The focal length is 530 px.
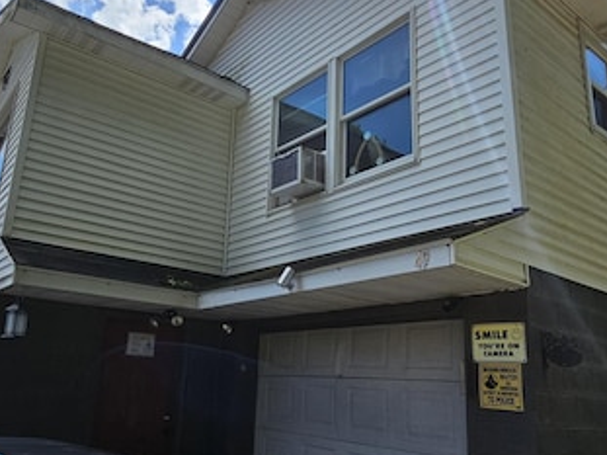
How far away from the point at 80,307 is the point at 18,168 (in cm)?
164

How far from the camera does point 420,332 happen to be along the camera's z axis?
16.8 ft

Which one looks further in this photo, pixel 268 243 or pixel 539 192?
pixel 268 243

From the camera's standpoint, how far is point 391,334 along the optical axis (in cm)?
538

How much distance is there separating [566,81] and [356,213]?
2.43 meters

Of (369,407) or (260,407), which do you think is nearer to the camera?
(369,407)

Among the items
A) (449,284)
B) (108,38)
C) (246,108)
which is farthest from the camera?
(246,108)

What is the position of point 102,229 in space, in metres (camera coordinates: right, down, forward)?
(-2.33, 0.03, 5.92)

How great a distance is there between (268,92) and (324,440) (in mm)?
4483

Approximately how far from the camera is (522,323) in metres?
4.24

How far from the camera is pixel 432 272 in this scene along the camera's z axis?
12.9 feet

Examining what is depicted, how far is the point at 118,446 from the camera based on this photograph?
5767mm

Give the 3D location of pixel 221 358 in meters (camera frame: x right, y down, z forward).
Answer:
(-1.08, 1.67, 6.66)

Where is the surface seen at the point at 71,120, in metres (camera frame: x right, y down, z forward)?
(-2.74, -1.25, 6.00)

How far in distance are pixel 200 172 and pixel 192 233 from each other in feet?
2.81

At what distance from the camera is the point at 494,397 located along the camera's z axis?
4.26 metres

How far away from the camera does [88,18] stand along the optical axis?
6104 millimetres

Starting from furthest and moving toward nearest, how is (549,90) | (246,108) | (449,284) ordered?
(246,108), (549,90), (449,284)

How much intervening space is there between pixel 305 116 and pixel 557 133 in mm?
2910

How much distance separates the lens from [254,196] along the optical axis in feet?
22.4

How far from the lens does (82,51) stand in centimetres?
623

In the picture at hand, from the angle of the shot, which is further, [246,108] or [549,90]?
[246,108]

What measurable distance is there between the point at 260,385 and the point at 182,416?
3.50 ft
